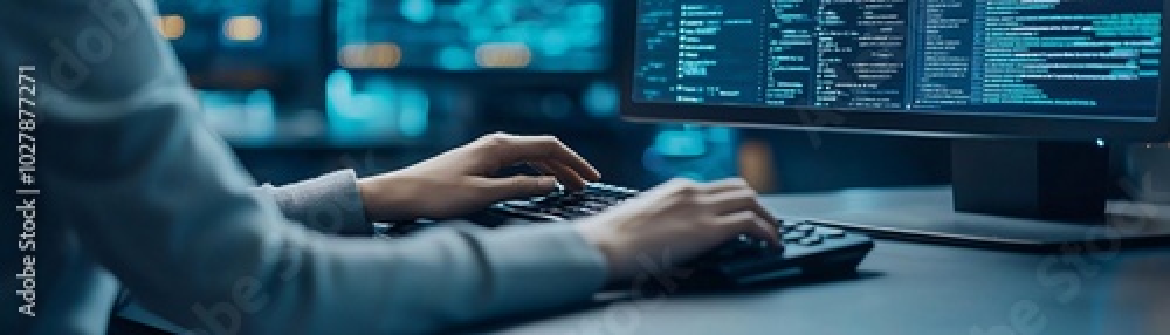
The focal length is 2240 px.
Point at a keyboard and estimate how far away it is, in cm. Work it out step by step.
Pixel: (731, 254)
Edge pixels: (492, 207), (857, 263)
Apparent size = sqrt((857 - 492)**2 + (263 - 207)**2) = 369 px
True size ~ 29.0 cm
Distance from the camera = focal length * true size / apparent size = 2240 * 29.0 / 369 = 176.0 cm
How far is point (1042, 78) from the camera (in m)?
1.996
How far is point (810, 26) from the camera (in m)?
2.159
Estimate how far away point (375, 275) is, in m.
1.585
